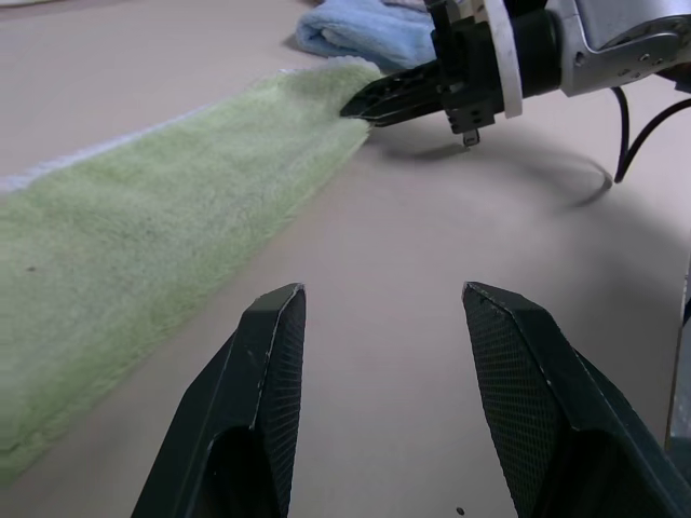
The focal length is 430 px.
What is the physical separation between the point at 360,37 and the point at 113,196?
293 mm

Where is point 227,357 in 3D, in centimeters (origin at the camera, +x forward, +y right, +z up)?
(7.0, -1.9, -1.6)

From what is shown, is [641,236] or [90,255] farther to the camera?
[641,236]

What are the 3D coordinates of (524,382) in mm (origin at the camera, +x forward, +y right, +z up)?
(70, 30, -20)

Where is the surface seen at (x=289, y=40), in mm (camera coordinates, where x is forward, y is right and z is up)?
(446, -59, 233)

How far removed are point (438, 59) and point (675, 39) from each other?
0.123 metres

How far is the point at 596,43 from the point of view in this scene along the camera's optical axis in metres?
0.227

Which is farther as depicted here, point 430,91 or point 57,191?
point 430,91

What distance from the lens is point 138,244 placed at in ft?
0.630

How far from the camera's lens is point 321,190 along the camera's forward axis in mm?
253

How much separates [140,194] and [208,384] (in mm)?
181

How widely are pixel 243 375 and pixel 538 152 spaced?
12.44 inches

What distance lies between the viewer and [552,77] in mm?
251

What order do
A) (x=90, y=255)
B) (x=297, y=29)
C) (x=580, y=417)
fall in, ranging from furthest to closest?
(x=297, y=29) → (x=90, y=255) → (x=580, y=417)

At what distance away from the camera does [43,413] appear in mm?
136

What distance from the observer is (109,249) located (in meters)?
0.187

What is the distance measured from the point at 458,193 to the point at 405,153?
0.166 feet

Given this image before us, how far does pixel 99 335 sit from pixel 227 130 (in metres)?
0.166

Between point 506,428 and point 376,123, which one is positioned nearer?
point 506,428

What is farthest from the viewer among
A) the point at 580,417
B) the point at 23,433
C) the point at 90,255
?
the point at 90,255

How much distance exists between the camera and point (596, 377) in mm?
65

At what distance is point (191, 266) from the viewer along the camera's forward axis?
0.188 m

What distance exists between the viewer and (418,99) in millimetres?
282
